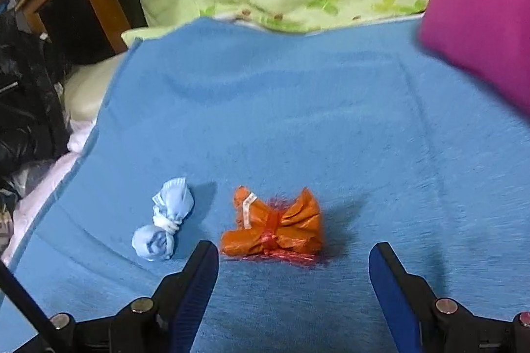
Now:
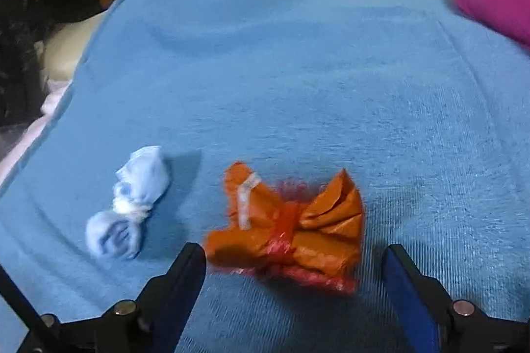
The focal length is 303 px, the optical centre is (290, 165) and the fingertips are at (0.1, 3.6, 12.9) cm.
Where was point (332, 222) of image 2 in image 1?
[300, 220]
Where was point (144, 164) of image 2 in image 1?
[175, 191]
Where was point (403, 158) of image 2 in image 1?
[357, 178]
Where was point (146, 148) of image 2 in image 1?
[175, 179]
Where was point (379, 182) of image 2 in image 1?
[338, 195]
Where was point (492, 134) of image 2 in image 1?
[425, 155]
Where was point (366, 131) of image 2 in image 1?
[332, 160]
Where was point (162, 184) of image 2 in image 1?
[188, 205]
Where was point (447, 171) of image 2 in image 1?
[388, 185]
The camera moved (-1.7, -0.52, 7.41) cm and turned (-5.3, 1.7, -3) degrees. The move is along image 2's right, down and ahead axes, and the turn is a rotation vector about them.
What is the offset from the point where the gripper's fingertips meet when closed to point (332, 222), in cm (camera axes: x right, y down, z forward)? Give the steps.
Match in image 1: (300, 220)
Lens distortion: small
Corrected for the turn = (300, 220) rotated by (5.3, -1.7, 3) degrees = (289, 192)
Disparity in x = 289 - 332 = -43 px
Pixels from centre = 289 - 290 = -1 px
Depth = (focal length * move right - pixels from centre * move ahead) / disparity = (303 * (-1.7) - (-1) * 7.41) / (-43) = (-515.1 - (-7.41)) / (-43) = -507.69 / (-43) = 11.8 cm
Right of the camera = (x - centre x) * depth / focal length = (332 - 290) * 11.8 / 303 = 1.6 cm
Down from the camera = (y - centre y) * depth / focal length = (222 - 165) * 11.8 / 303 = 2.2 cm
From the fingertips = (right, down, depth) - fingertips = (1.6, 2.2, 11.8) - (0.1, 3.6, 12.9) = (1.5, -1.4, -1.1) cm
Between the fingers? maybe
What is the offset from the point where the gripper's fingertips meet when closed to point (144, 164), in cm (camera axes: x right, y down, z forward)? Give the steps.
Match in image 1: (175, 191)
Lens distortion: too large to triangulate
Depth by eye ~ 17.7 cm
Right of the camera ~ -9.3 cm
Down from the camera ~ -0.1 cm
From the fingertips = (right, down, depth) - fingertips = (-9.3, -0.1, 17.7) - (0.1, 3.6, 12.9) = (-9.4, -3.7, 4.8) cm
Between the fingers? no
